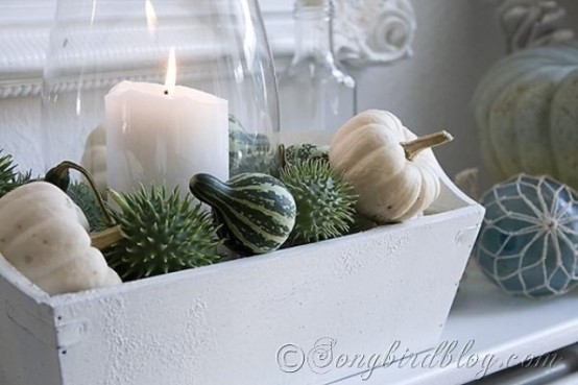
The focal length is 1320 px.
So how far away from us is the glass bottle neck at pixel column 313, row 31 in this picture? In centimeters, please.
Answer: 118.5
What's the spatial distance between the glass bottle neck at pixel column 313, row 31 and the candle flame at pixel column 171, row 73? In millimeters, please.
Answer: 320
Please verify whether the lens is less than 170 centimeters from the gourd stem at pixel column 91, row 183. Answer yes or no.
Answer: yes
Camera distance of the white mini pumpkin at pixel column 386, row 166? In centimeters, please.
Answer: 88.3
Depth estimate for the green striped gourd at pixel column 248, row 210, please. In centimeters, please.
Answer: 82.1
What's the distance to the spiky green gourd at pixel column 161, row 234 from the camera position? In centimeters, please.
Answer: 79.0
